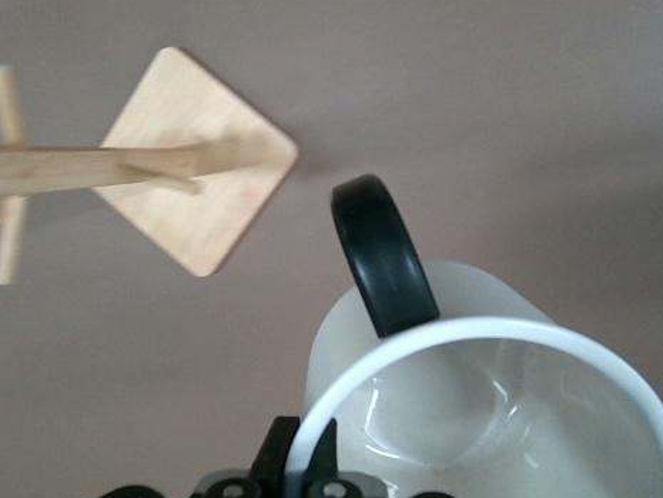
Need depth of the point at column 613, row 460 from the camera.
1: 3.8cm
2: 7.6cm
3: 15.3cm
3: 15.3cm
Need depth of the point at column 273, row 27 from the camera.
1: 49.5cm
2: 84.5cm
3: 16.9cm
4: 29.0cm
1: 49.5cm
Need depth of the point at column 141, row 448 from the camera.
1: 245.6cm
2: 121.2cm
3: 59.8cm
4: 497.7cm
3: 59.8cm
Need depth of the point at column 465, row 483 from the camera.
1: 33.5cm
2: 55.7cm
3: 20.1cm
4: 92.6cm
3: 20.1cm
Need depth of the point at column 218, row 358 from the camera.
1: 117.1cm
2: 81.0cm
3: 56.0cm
3: 56.0cm
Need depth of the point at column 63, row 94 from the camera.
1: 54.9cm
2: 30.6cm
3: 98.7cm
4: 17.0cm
1: 54.9cm
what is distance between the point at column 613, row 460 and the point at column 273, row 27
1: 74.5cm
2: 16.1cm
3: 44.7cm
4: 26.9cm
3: 44.7cm
